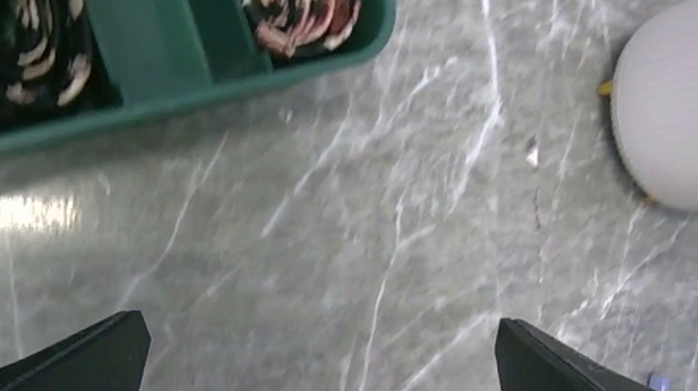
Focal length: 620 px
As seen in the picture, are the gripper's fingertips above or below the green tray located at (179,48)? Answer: In the picture, the gripper's fingertips are below the green tray located at (179,48).
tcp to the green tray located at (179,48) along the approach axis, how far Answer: 7.7 inches forward.
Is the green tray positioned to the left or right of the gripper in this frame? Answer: The green tray? left.
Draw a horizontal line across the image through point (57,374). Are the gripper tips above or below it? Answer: In the image, the gripper tips are above point (57,374).
